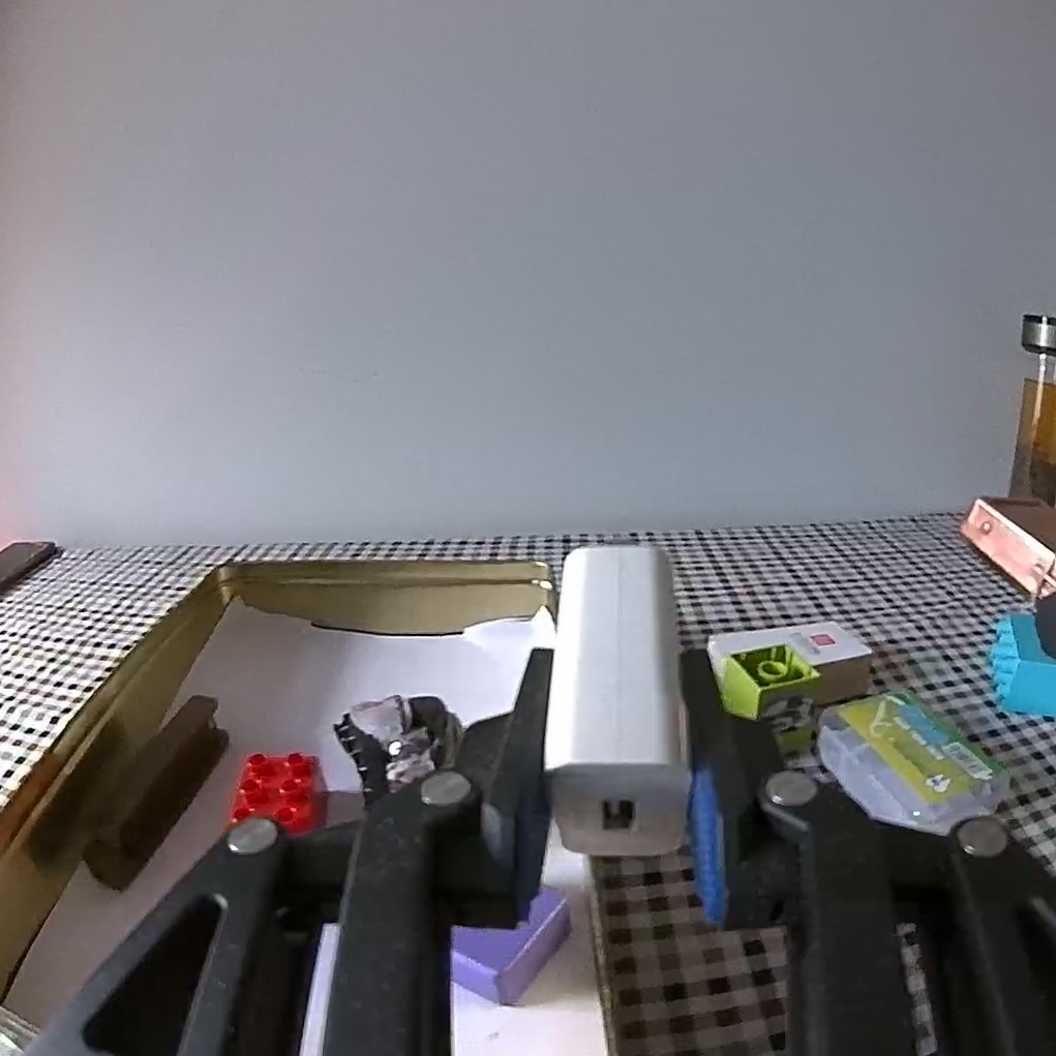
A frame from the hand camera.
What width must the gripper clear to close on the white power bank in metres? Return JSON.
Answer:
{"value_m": 0.020}
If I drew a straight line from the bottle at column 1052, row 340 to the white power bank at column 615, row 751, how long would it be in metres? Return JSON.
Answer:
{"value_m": 0.574}
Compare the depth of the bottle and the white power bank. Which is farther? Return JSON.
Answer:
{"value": "bottle"}
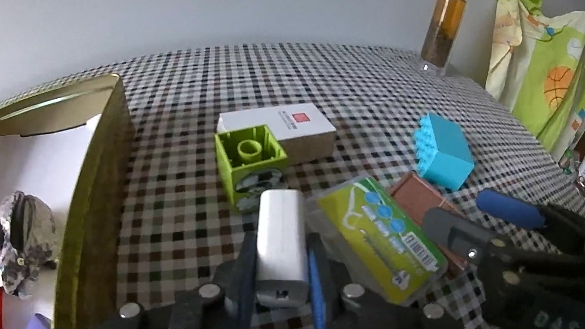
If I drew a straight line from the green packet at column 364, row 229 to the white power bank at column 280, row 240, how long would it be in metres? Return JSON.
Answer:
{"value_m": 0.047}
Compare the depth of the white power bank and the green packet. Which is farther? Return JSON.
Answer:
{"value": "green packet"}
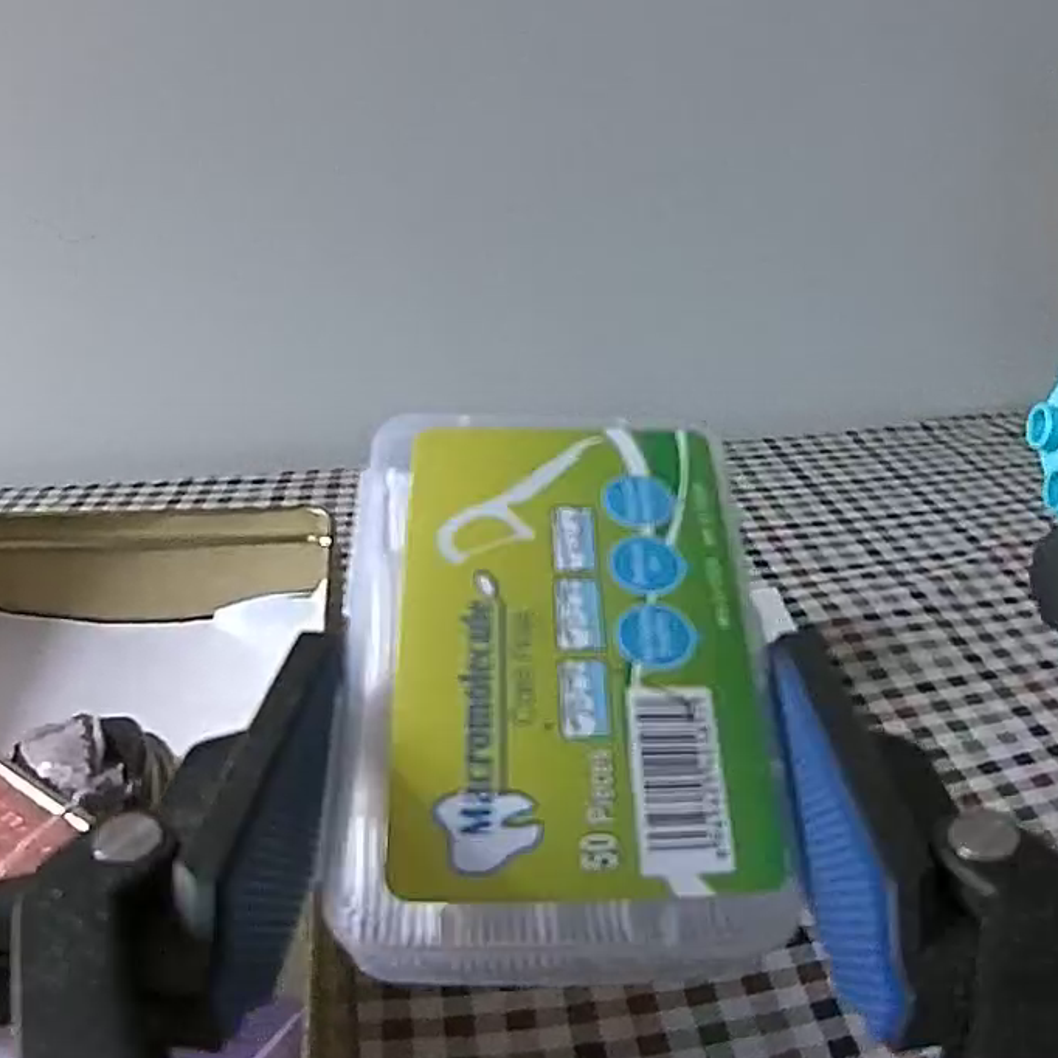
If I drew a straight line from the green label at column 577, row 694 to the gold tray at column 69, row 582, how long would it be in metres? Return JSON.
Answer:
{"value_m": 0.287}
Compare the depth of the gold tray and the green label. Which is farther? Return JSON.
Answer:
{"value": "gold tray"}
